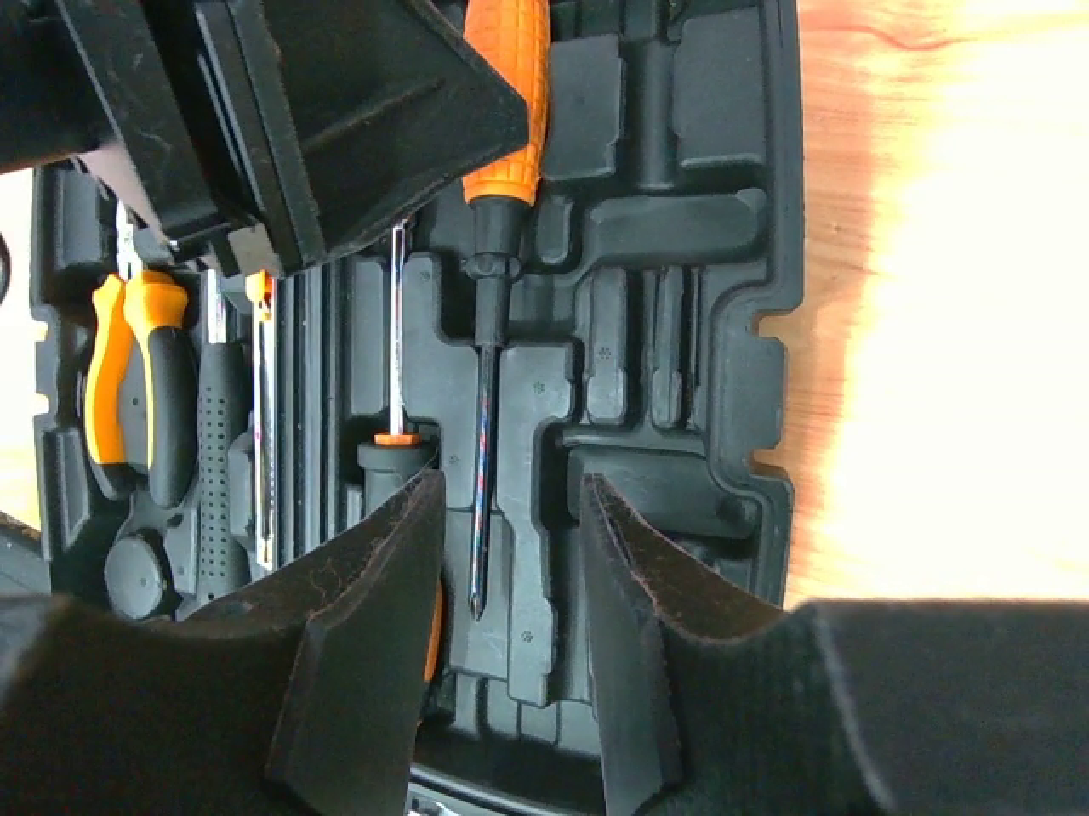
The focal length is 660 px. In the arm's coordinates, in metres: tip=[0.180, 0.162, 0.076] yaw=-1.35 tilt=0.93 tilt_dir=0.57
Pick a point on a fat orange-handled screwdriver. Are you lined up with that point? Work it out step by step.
Fat orange-handled screwdriver: pixel (504, 29)
Where the gripper would land if lowered vertically: (593, 466)
Error right in the image ~ -0.019 m
Error up in the image ~ 0.124 m
Image right, in the arm's axes = (cos(yaw), sin(yaw)) = (cos(-1.35), sin(-1.35)) = (0.219, -0.976)
Image up, in the arm's axes = (-sin(yaw), cos(yaw)) = (0.976, 0.219)
Move = error right * image right + error up * image up = -0.019 * (0.219, -0.976) + 0.124 * (0.976, 0.219) = (0.117, 0.046) m
Goal = tip + move = (0.180, 0.162) + (0.117, 0.046) = (0.297, 0.208) m
Distance to move = sqrt(0.117**2 + 0.046**2) = 0.126 m
Lined up (within 0.02 m)? 0.126 >= 0.02, so no
